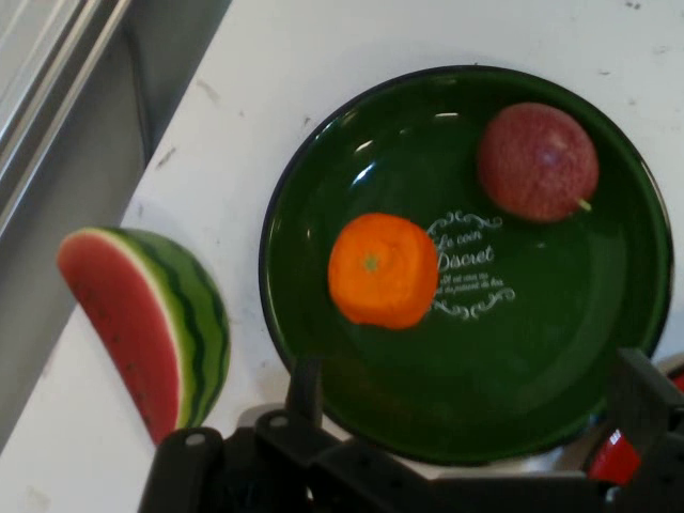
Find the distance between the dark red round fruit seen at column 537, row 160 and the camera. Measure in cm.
Maybe 33.6 cm.

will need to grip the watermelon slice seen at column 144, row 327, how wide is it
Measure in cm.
That'd be about 7.6 cm.

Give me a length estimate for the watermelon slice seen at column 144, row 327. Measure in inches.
Best guess, 4.9 in.

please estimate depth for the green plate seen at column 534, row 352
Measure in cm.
The camera is 36.3 cm from the green plate seen at column 534, row 352.

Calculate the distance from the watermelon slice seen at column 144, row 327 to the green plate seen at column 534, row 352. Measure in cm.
Around 21.9 cm.

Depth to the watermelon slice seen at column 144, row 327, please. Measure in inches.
14.4 in from the camera.

